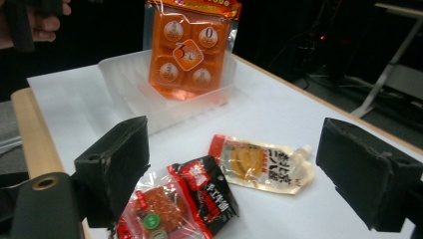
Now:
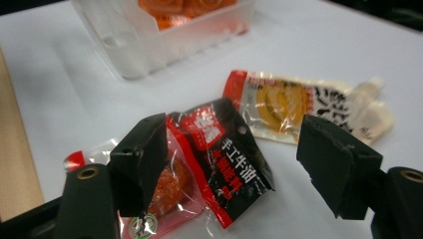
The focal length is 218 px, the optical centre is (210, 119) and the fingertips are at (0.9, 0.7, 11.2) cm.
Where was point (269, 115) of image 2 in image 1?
[238, 168]
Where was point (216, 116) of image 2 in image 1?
[204, 167]
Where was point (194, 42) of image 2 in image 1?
[188, 112]
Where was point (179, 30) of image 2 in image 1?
[179, 105]
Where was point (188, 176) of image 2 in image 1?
[185, 208]
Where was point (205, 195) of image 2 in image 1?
[196, 220]
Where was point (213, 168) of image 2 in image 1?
[201, 202]
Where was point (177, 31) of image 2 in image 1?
[178, 106]
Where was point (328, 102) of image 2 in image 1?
[277, 160]
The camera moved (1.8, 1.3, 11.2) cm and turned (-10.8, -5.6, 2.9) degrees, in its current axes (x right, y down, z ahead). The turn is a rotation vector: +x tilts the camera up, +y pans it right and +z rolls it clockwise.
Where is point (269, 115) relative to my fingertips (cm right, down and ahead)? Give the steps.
Same point in image 1: (238, 168)
Lens distortion: small
Corrected for the turn = (238, 168) rotated by (10.8, 5.6, -2.9) degrees = (261, 125)
Disparity in y = 125 − 115 = 10 px
Pixels from centre = 125 − 119 = 6 px
Depth = (focal length × move down − pixels from centre × move ahead) / disparity = (218 × 1.3 − 6 × 11.2) / 10 = (283.4 − 67.2) / 10 = 216.2 / 10 = 21.6 cm
Right of the camera = (x − centre x) × depth / focal length = (269 − 210) × 21.6 / 218 = 5.8 cm
Down from the camera = (y − centre y) × depth / focal length = (115 − 119) × 21.6 / 218 = -0.4 cm
From the fingertips = (right, down, depth) − fingertips = (5.8, -0.4, 21.6) − (0.9, 0.7, 11.2) = (4.9, -1.1, 10.4) cm
Between the fingers? no
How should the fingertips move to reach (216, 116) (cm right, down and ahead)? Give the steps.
Same point in image 1: (204, 167)
Lens distortion: small, but the shift is too small to rely on once the turn is undone
Depth ≈ 20.4 cm
Right of the camera = (x − centre x) × depth / focal length = (216 − 210) × 20.4 / 218 = 0.6 cm
Down from the camera = (y − centre y) × depth / focal length = (116 − 119) × 20.4 / 218 = -0.3 cm
From the fingertips = (right, down, depth) − fingertips = (0.6, -0.3, 20.4) − (0.9, 0.7, 11.2) = (-0.3, -1.0, 9.2) cm
Between the fingers? no
